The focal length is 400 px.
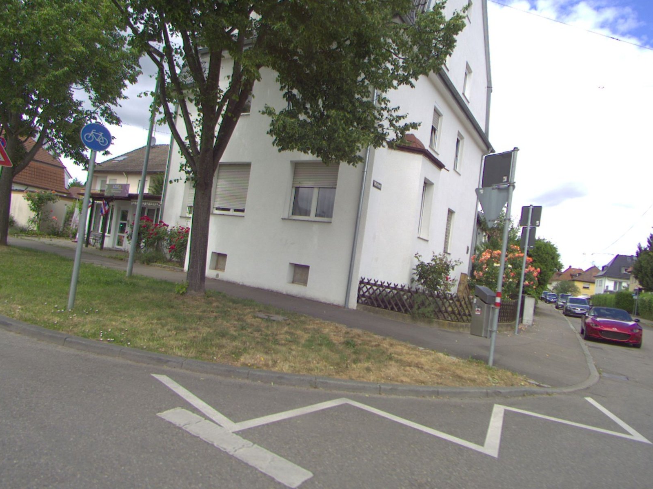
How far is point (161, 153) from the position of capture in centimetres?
4112

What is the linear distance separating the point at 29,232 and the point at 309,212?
1867cm

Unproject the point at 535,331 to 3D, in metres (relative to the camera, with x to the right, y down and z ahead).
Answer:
(7.16, 2.85, 13.48)

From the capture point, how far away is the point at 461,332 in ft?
32.6

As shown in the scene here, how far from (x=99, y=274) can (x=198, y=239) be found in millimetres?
4199

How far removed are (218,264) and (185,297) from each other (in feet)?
17.2

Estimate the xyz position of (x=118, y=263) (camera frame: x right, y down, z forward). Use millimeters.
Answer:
(-7865, 685, 15516)

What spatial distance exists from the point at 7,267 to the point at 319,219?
26.9ft

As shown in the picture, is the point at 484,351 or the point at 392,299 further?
the point at 392,299

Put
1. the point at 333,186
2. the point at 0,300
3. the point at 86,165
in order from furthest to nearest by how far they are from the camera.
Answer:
the point at 86,165, the point at 333,186, the point at 0,300

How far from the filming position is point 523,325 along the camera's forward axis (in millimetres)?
14403

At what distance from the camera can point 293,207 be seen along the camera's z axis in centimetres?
1243

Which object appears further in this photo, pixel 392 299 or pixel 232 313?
pixel 392 299

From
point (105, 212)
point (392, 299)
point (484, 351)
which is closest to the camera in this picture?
point (484, 351)

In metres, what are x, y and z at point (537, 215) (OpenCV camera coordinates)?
(6.20, -0.82, 11.64)

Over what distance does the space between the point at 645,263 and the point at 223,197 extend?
45.1 metres

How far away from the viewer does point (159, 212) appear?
1817 centimetres

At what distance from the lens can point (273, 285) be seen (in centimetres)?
1207

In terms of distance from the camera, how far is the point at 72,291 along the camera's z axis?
8060 millimetres

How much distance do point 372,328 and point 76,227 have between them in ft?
70.1

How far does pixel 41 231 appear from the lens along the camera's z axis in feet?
75.8

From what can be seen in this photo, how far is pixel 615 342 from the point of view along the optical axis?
47.6 ft
